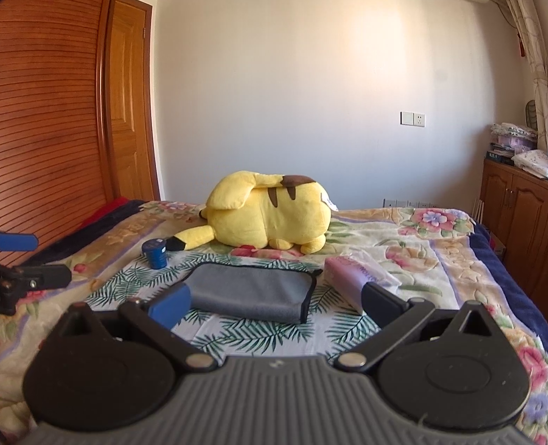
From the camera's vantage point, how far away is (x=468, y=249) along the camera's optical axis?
25.68 inches

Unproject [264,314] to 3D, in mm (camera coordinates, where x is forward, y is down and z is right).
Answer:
(440, 163, -17)

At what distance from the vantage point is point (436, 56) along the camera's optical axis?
1.15 m

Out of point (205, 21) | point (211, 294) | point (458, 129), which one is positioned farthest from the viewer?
point (205, 21)

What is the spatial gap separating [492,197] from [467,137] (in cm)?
42.0

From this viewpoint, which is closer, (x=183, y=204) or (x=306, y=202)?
(x=306, y=202)

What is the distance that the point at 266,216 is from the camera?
2.414ft

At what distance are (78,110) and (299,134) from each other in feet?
4.15

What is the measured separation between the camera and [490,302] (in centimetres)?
42.3

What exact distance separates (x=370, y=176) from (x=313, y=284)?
4.063 feet

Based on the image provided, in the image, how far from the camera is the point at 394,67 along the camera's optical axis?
1.27m

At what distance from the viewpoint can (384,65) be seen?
1285 mm

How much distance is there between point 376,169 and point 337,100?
50.2cm

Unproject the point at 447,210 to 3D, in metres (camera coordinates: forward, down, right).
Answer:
(0.854, -0.049, 0.679)

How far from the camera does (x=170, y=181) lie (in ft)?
6.41

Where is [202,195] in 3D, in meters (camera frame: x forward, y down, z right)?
(1.925, -0.209, -0.547)

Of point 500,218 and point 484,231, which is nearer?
point 484,231

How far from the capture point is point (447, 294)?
0.48 m

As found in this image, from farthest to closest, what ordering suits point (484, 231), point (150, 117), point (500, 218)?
point (150, 117) → point (500, 218) → point (484, 231)

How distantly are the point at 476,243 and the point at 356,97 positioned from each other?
1129 mm

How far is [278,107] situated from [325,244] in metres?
1.13

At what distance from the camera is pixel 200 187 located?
74.91 inches

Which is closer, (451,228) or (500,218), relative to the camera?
(451,228)
